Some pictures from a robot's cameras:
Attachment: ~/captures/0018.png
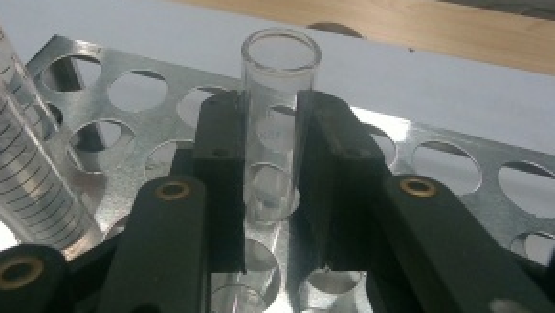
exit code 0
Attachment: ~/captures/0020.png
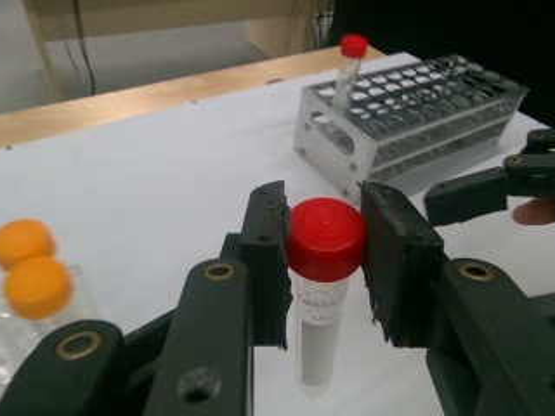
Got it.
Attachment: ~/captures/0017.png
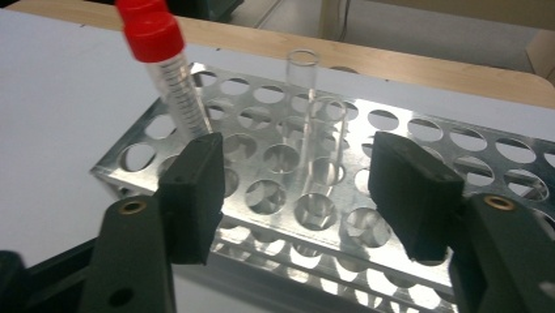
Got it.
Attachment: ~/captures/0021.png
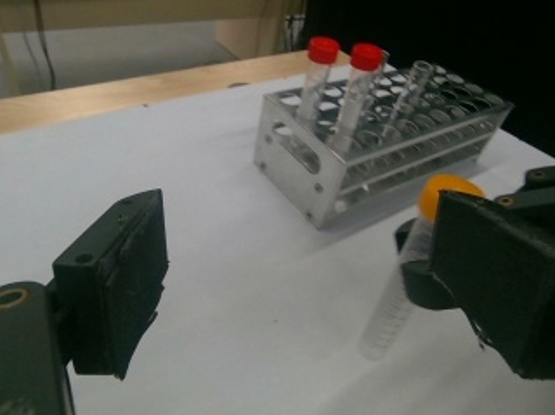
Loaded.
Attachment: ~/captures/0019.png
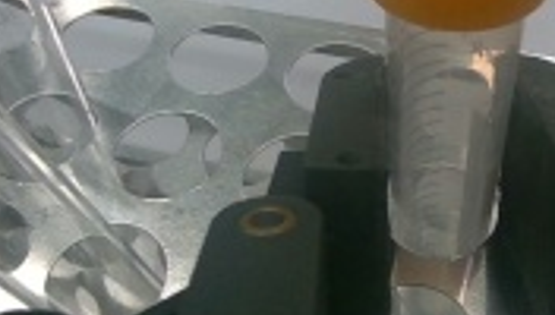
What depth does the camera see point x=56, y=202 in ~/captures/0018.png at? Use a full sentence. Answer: The image puts point x=56, y=202 in ~/captures/0018.png at a depth of 76 millimetres.
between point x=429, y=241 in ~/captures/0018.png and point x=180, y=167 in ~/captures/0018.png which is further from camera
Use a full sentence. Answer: In terms of distance to the camera, between point x=429, y=241 in ~/captures/0018.png and point x=180, y=167 in ~/captures/0018.png the larger belongs to point x=180, y=167 in ~/captures/0018.png.
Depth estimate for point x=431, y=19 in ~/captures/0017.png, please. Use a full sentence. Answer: Point x=431, y=19 in ~/captures/0017.png sits 1900 millimetres from the camera.
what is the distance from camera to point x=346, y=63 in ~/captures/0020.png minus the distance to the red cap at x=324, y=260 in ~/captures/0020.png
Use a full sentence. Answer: The extra depth of point x=346, y=63 in ~/captures/0020.png over the red cap at x=324, y=260 in ~/captures/0020.png is 212 millimetres.
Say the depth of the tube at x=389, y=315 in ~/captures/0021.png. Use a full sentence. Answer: Judging by eye, the tube at x=389, y=315 in ~/captures/0021.png is 191 millimetres from the camera.
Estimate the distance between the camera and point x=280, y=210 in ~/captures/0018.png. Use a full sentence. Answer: Seen from the camera, point x=280, y=210 in ~/captures/0018.png lies at a depth of 92 millimetres.
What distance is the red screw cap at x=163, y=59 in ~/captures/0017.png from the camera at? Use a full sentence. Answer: Looking through the camera, the red screw cap at x=163, y=59 in ~/captures/0017.png is about 108 millimetres away.
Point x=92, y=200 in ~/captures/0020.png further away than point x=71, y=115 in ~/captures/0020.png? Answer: No.
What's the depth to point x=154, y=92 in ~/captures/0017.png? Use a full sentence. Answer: From where the picture was taken, point x=154, y=92 in ~/captures/0017.png is about 291 millimetres away.
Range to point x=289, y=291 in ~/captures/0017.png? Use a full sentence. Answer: Point x=289, y=291 in ~/captures/0017.png appears at a camera distance of 173 millimetres.
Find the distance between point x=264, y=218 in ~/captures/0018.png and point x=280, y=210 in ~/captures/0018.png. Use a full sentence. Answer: The distance from point x=264, y=218 in ~/captures/0018.png to point x=280, y=210 in ~/captures/0018.png is 4 millimetres.
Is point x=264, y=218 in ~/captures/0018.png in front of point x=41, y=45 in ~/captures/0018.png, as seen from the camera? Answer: Yes.
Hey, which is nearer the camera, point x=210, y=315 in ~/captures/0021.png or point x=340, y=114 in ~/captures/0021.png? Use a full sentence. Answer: Between point x=210, y=315 in ~/captures/0021.png and point x=340, y=114 in ~/captures/0021.png, the one more in the foreground is point x=210, y=315 in ~/captures/0021.png.
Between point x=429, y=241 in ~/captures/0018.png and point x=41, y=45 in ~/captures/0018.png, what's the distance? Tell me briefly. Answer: Straight-line distance, point x=429, y=241 in ~/captures/0018.png to point x=41, y=45 in ~/captures/0018.png: 254 millimetres.
